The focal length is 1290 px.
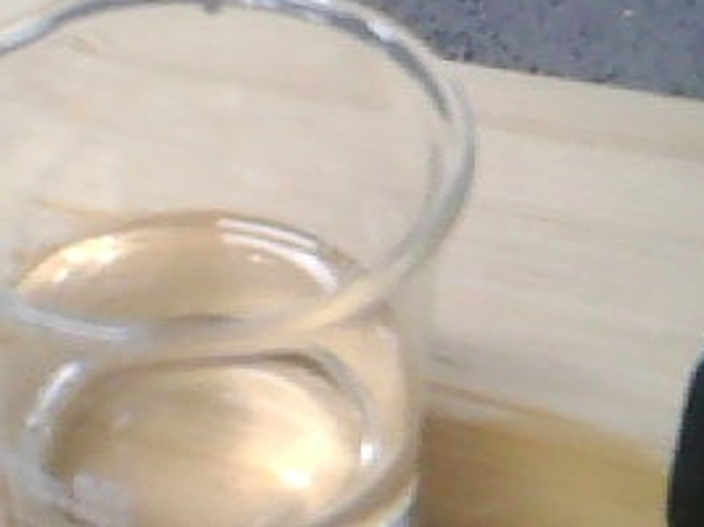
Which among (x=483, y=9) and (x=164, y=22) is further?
(x=483, y=9)

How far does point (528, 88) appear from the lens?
0.216 m

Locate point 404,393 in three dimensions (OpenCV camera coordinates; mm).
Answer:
(5, 13, 137)

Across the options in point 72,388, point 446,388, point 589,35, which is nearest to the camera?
point 72,388

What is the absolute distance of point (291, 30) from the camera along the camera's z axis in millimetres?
132

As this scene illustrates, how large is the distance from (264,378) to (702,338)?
6.9 cm

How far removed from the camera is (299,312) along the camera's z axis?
11.5cm

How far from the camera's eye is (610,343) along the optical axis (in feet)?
0.577

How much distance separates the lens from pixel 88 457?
0.415 ft

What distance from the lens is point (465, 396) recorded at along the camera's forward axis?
6.61 inches

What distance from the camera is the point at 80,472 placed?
0.417 feet

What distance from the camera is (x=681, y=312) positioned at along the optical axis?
0.181m

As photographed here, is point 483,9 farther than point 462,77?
Yes

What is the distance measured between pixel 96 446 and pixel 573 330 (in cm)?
7.4

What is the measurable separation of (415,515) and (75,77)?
6.3cm

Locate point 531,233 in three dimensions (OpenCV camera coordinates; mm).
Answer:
(26, -5, 191)

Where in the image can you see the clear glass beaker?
(193, 338)
